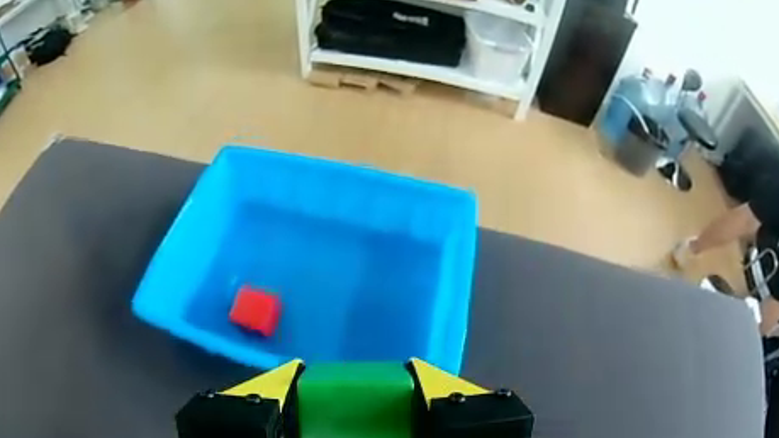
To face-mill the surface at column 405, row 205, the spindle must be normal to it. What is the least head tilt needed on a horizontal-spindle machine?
5°
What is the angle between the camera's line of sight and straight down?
37°
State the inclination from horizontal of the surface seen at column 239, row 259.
4°
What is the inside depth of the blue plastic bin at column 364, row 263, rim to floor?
7.1 cm
